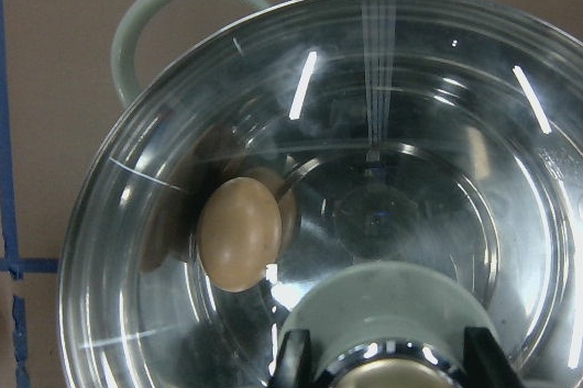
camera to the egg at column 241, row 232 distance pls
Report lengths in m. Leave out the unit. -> 0.246
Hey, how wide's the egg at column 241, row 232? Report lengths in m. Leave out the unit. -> 0.041
